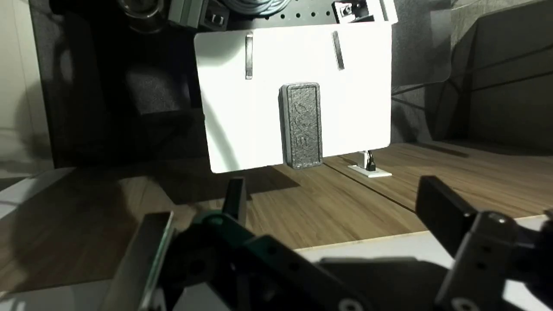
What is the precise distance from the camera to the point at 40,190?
995 mm

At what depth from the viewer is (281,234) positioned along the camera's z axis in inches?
24.60

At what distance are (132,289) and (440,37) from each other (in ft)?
2.076

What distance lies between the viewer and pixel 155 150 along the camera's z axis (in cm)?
128.2

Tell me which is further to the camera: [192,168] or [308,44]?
[192,168]

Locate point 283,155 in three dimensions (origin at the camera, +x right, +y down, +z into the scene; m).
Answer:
(0.012, 0.000, 0.485)

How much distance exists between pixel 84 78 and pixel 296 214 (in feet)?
3.208

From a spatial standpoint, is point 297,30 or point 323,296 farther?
point 297,30

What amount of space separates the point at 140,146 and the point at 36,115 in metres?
0.364

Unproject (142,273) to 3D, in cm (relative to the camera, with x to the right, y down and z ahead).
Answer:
(-3.6, 3.2, 8.6)

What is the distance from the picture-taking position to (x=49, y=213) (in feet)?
2.623

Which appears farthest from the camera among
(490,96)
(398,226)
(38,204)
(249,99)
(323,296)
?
(490,96)

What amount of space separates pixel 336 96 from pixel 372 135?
0.089 metres

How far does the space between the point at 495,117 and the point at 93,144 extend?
183.8cm

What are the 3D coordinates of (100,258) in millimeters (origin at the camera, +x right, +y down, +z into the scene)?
(-313, 182, 564)

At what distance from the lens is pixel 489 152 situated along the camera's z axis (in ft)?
4.372

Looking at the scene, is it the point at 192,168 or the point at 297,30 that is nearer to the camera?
the point at 297,30

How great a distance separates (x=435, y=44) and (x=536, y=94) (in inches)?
46.37

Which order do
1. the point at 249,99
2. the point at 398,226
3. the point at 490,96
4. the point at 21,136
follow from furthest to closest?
the point at 490,96 > the point at 21,136 > the point at 398,226 > the point at 249,99

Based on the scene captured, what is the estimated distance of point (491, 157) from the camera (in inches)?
48.75

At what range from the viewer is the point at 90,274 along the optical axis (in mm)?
513

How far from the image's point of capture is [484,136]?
164.5 cm

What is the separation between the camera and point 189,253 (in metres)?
0.112
